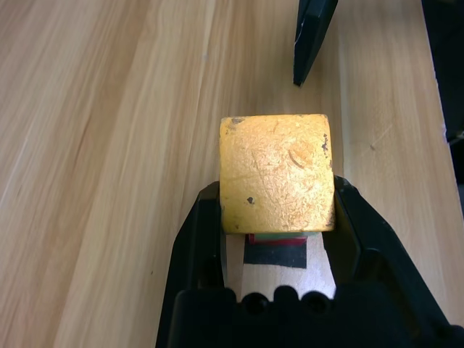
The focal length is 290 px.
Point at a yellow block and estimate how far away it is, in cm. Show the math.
Position in the image: (275, 173)
Endpoints: (274, 115), (278, 233)
Span in pixels = √((278 − 274)² + (233 − 115)²) = 118 px
Actual span ≈ 4.2 cm
Depth = focal length × actual span / span in pixels = 290 × 4.2 / 118 = 10.3 cm
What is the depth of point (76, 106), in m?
0.291
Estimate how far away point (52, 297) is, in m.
0.224
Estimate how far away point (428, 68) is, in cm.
28.4
